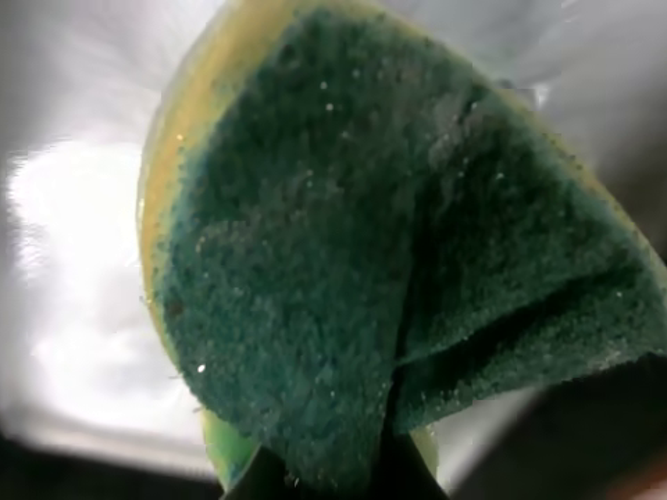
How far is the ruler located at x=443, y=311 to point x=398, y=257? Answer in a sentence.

I can't tell, because I don't see any ruler.

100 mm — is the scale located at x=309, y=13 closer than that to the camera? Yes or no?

There isn't a scale in this view.

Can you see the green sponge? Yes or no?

Yes.

